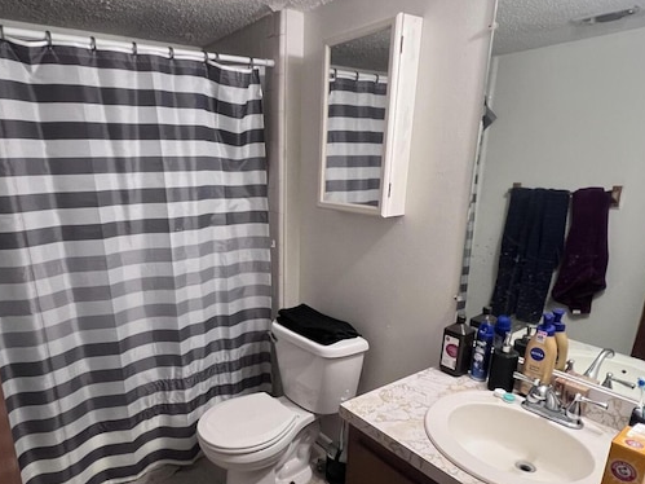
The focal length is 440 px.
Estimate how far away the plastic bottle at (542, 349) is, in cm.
130.0
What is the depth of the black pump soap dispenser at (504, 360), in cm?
136.0
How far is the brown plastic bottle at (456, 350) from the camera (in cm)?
146.3
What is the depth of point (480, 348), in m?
1.422
